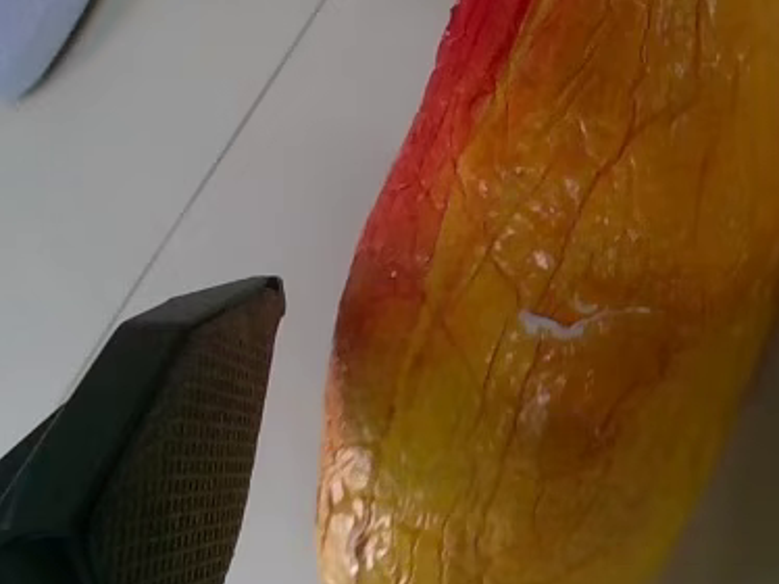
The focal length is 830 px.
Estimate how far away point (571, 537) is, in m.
0.08
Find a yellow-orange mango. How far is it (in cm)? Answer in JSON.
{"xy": [590, 247], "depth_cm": 8.0}
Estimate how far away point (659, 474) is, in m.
0.08
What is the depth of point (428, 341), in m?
0.08
